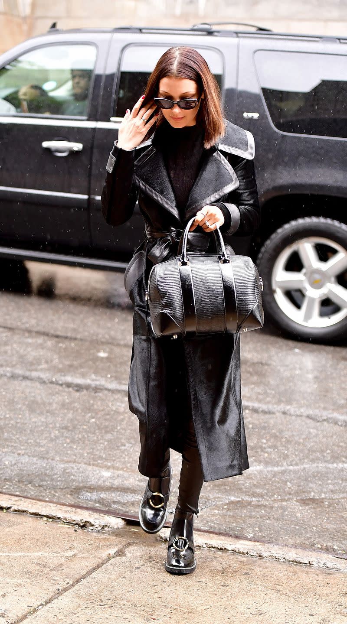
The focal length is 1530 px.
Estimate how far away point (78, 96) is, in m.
11.78
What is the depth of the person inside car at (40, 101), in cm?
1200.8
